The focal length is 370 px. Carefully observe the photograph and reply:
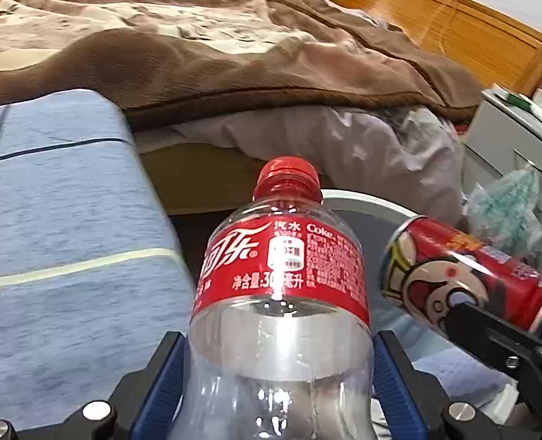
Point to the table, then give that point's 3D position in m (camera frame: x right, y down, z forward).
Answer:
(44, 220), at (-0.161, -0.002, 0.226)

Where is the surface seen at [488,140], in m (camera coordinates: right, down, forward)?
(0.546, -0.208, 0.802)

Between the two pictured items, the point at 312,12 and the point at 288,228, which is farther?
the point at 312,12

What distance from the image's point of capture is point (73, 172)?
0.276 m

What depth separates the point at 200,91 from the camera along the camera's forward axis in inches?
22.14

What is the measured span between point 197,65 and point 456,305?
57.8 centimetres

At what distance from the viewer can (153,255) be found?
0.753 feet

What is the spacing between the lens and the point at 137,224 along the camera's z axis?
0.816 feet

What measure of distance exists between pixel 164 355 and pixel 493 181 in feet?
3.091

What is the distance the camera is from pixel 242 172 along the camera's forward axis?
67.5 cm

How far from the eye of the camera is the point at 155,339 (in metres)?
0.184

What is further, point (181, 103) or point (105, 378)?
point (181, 103)

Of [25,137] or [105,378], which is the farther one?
[25,137]

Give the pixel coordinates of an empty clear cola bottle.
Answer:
(277, 370)

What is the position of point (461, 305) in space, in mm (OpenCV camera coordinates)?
(79, 35, 136)

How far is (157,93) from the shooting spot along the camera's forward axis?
544 millimetres

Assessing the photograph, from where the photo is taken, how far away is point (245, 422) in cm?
7.5

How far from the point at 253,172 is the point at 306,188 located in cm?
53.5

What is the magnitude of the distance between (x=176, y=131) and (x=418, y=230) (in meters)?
0.490
